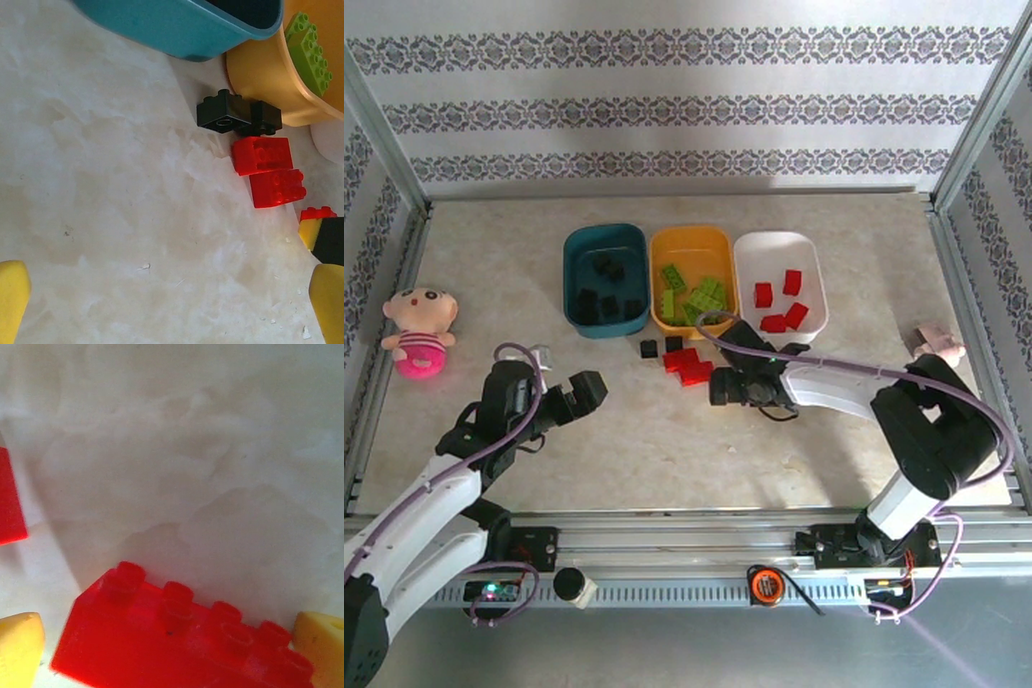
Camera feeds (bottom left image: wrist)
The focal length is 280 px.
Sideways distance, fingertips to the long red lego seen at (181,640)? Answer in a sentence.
That's 0.1 inches to the right.
